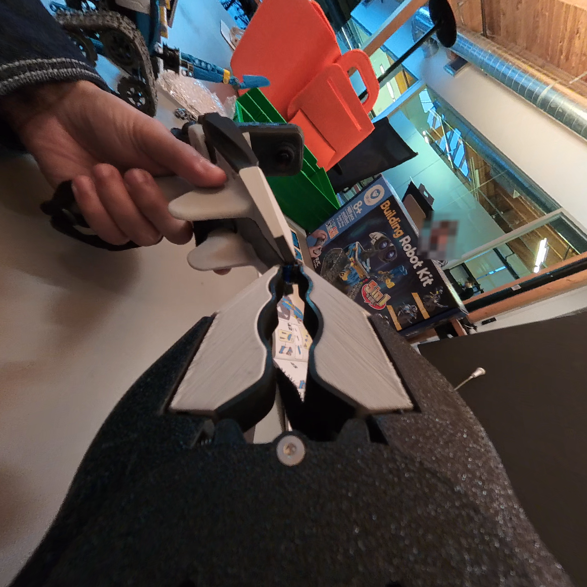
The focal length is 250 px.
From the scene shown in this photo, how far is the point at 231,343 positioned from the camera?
83 millimetres

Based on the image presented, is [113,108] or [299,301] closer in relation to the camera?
[113,108]

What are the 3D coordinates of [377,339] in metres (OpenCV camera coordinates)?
(0.029, 0.016, 0.084)

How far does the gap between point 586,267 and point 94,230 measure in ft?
5.681

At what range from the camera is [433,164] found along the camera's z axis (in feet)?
14.369

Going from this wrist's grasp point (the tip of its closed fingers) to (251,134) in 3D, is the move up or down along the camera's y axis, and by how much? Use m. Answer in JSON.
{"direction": "up", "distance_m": 0.128}

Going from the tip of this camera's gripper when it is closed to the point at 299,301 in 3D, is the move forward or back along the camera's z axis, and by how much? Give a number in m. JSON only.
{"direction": "forward", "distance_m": 0.300}

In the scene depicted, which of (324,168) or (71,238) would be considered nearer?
(71,238)

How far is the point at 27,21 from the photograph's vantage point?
146mm

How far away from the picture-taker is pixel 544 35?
3350mm

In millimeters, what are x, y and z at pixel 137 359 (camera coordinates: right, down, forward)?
(-127, 54, 201)

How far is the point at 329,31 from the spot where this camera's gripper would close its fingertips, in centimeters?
64.2

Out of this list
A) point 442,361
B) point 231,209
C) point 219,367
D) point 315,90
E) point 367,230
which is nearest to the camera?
point 219,367

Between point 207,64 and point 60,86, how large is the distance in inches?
10.68

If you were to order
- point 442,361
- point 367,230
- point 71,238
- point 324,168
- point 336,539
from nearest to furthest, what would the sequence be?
point 336,539
point 71,238
point 442,361
point 367,230
point 324,168

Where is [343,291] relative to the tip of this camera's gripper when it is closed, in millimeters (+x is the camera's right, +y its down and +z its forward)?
(106, 10, 364)

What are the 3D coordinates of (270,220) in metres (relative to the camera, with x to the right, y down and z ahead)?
(-0.013, -0.040, 0.136)

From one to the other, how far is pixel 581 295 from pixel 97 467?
414.5 centimetres

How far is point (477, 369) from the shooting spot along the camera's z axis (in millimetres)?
368

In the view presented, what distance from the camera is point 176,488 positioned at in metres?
0.046

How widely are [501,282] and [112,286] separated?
485.5 centimetres

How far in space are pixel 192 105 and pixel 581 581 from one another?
81.1 centimetres

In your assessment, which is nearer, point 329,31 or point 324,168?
point 329,31

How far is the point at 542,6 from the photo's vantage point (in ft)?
10.386

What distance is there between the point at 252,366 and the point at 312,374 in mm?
18

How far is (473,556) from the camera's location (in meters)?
0.039

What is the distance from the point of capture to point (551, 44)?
130.91 inches
